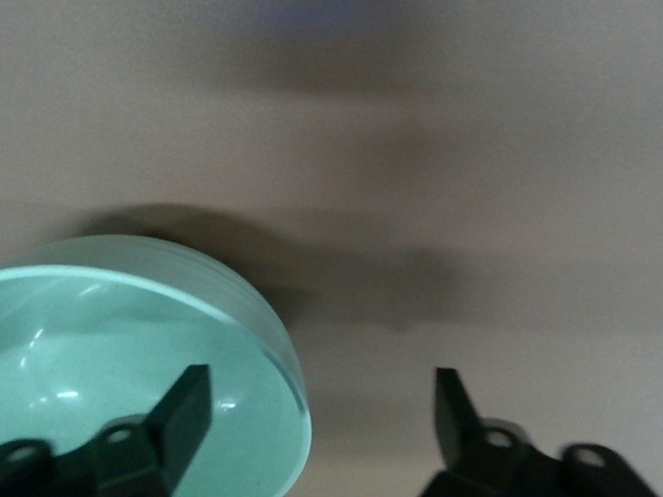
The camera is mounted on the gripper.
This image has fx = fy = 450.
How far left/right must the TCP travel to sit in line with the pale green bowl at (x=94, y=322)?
3.8 in left

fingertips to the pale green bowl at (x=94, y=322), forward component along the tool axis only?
1.0 in

